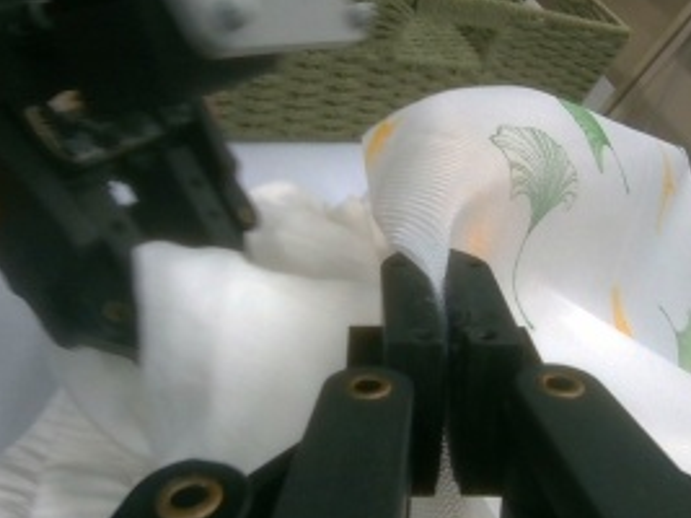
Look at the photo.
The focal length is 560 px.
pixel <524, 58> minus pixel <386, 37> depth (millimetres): 71
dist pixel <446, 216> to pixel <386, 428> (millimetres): 66
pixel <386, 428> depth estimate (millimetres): 62
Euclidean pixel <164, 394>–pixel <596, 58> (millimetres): 473
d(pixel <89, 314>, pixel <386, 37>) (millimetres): 287
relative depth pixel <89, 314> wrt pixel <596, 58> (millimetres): -335
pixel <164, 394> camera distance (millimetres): 118
